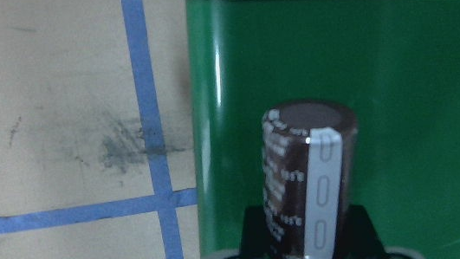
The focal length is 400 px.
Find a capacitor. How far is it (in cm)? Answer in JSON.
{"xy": [309, 135], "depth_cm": 12.1}
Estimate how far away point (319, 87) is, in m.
0.154
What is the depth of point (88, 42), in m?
0.207
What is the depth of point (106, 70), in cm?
21.1
